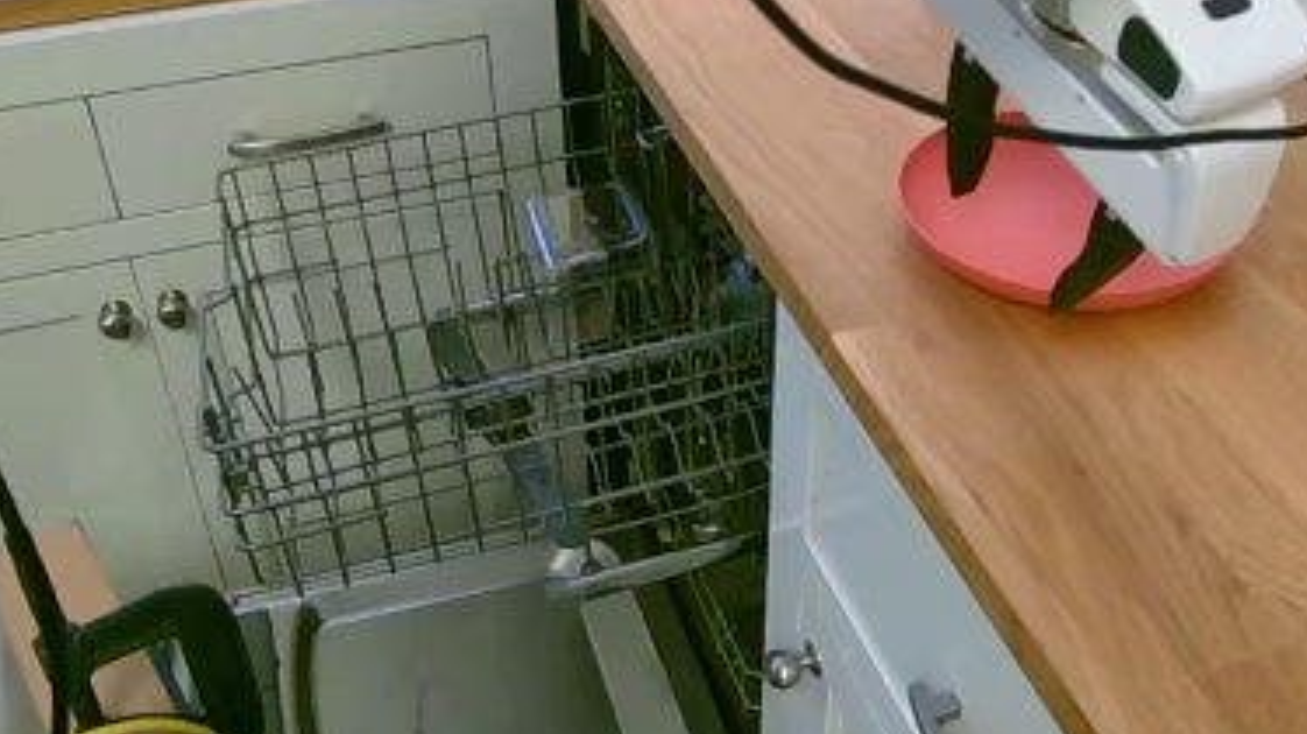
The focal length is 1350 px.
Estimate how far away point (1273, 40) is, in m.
0.50
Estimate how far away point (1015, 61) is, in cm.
60.8
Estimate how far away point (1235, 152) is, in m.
0.52
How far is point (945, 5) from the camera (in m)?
0.65
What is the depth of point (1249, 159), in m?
0.52
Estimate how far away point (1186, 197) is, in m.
0.53
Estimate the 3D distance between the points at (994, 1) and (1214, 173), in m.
0.14
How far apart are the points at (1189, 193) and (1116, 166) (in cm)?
4.7
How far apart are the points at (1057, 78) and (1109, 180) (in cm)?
4.9
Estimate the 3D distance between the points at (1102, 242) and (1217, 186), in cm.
8.8
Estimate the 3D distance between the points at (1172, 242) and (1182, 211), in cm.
2.0
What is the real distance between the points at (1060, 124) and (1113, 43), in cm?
7.8
